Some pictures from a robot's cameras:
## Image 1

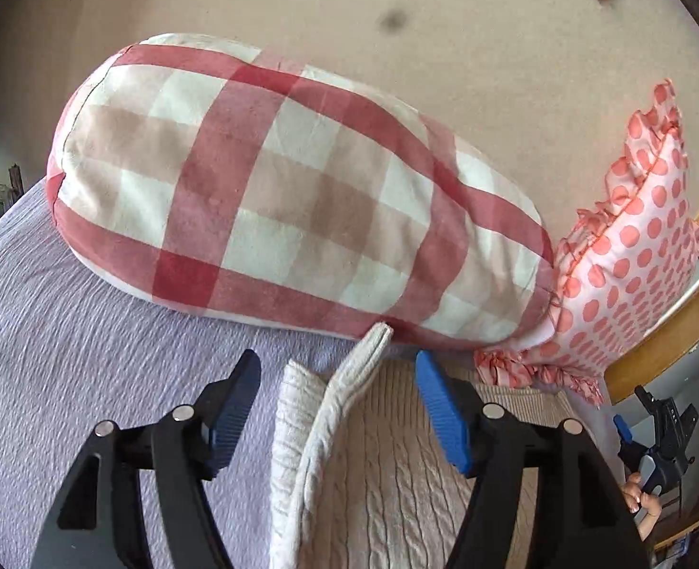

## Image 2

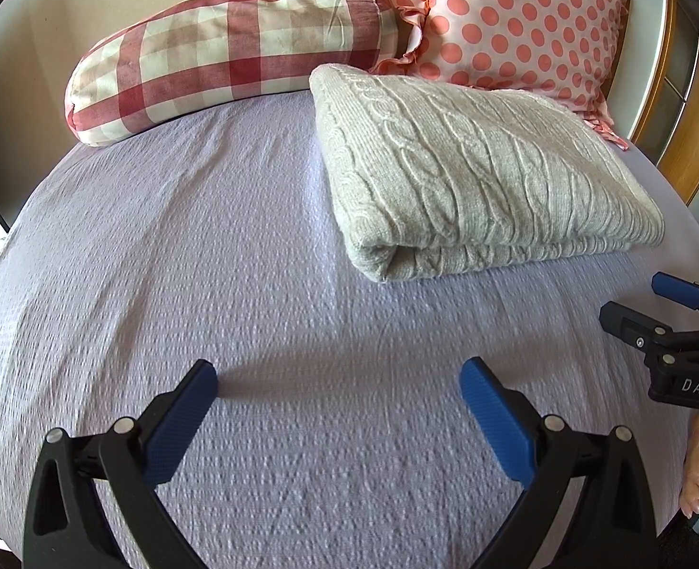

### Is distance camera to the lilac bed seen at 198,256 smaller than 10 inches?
yes

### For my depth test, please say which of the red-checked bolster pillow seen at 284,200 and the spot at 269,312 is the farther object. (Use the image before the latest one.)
The spot at 269,312 is the farther one.

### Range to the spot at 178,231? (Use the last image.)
The camera is 6.4 inches from the spot at 178,231.

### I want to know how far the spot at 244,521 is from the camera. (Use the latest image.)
I'd estimate 3.2 inches.

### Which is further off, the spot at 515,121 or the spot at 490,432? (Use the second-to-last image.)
The spot at 515,121 is deeper.

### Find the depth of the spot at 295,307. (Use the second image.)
Maybe 5.4 inches.

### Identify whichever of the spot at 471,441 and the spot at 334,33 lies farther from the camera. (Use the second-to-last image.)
The spot at 334,33 is the more distant one.

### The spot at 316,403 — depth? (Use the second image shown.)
Roughly 4.4 inches from the viewpoint.

